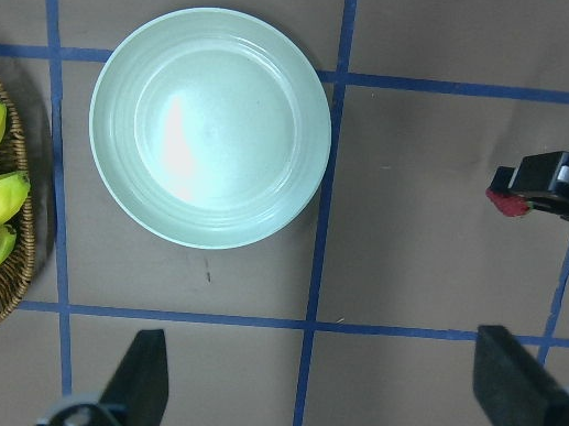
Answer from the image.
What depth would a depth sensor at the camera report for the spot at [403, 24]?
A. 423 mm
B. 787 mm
A.
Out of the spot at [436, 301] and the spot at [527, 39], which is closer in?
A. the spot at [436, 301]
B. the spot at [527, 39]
B.
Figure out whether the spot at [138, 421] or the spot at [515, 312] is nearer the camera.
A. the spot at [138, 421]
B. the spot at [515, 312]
A.
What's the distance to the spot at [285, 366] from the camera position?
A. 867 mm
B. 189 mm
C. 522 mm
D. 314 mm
C.
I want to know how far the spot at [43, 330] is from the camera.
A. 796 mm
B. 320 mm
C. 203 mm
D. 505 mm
D.
